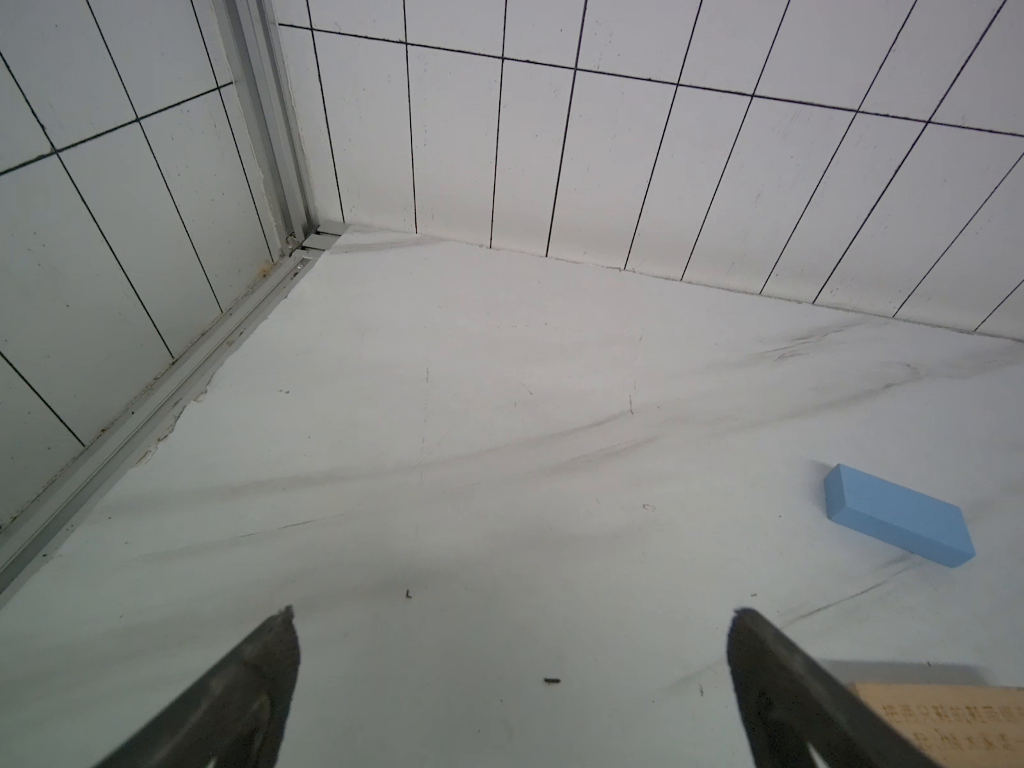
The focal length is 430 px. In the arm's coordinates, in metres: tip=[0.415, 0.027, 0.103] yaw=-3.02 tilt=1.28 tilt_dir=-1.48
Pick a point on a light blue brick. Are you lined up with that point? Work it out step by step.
Light blue brick: pixel (898, 516)
Going straight down, the gripper lands at: (467, 722)
Gap right in the image ≈ 0.215 m
Gap up in the image ≈ 0.080 m
Image right, in the arm's axes = (cos(yaw), sin(yaw)) = (cos(-3.02), sin(-3.02)) = (-0.993, -0.121)
Image up, in the arm's axes = (-sin(yaw), cos(yaw)) = (0.121, -0.993)
Move = gap right × image right + gap up × image up = 0.215 × (-0.993, -0.121) + 0.080 × (0.121, -0.993) = (-0.204, -0.105) m
Target = tip + move = (0.415, 0.027) + (-0.204, -0.105) = (0.211, -0.078) m
Distance to move = √((-0.204)² + (-0.105)²) = 0.229 m
Lined up (within 0.02 m)? 0.229 ≥ 0.02, so no
